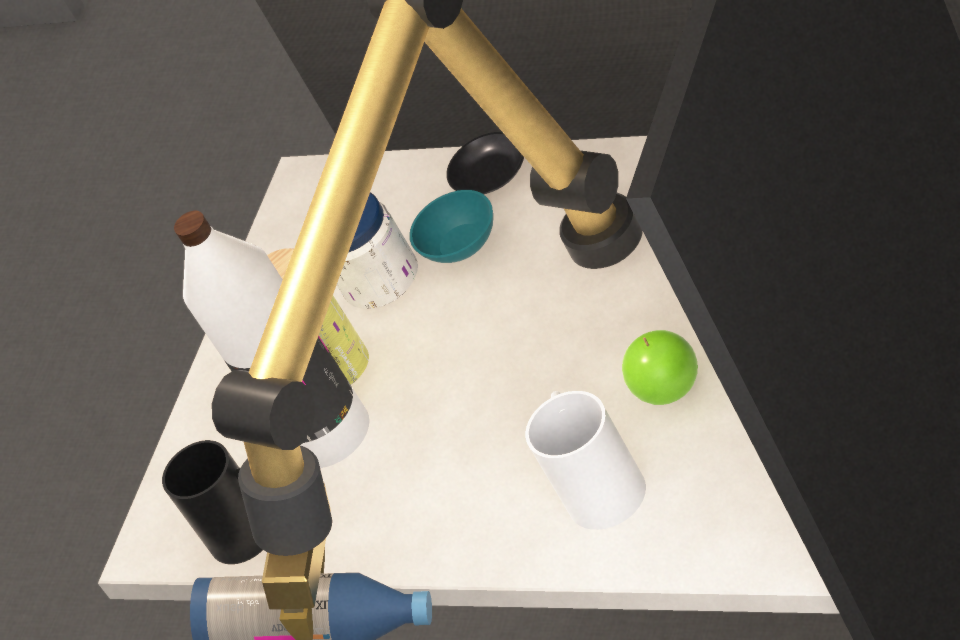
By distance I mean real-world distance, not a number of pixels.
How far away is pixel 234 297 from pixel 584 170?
1.199 ft

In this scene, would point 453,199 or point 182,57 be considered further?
point 182,57

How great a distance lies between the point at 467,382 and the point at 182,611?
1.273 m

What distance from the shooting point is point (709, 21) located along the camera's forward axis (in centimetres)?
238.9

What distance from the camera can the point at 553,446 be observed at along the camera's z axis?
280.8 centimetres

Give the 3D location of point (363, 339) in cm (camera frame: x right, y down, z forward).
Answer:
(-11.6, 1.9, 309.1)

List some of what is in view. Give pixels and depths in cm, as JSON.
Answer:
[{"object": "mug", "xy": [211, 500], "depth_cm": 288.8}]

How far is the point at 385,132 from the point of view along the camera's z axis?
267.9 cm

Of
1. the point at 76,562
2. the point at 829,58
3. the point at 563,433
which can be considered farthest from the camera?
the point at 76,562

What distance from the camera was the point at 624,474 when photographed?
2.776 m

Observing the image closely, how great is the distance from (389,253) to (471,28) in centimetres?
36.0

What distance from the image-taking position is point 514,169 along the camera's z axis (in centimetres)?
316.3

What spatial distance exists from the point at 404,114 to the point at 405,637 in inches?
33.89

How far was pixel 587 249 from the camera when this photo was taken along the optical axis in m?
3.005

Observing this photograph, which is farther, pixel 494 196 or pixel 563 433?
pixel 494 196

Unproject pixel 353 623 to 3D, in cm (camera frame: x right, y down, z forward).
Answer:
(-11.1, 26.7, 271.7)

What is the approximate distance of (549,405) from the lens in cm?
278.4

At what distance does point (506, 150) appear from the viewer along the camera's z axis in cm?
318.7
